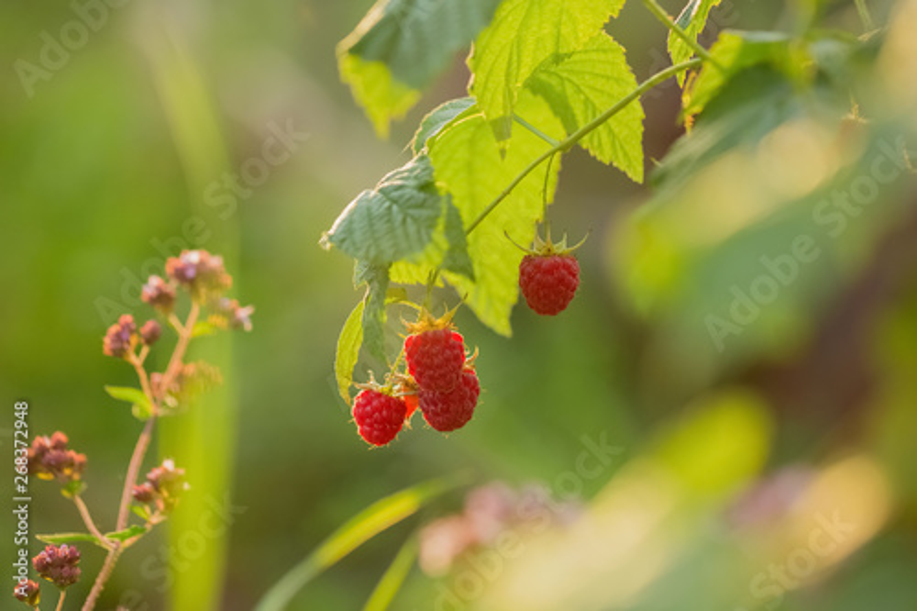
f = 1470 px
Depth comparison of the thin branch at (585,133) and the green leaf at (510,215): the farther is the green leaf.
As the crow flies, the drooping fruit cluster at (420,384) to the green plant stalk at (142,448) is 9.6 cm.
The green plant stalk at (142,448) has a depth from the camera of 42.0 cm.
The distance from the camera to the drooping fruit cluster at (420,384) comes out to 37.2 cm.
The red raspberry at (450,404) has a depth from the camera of 38.0 cm.
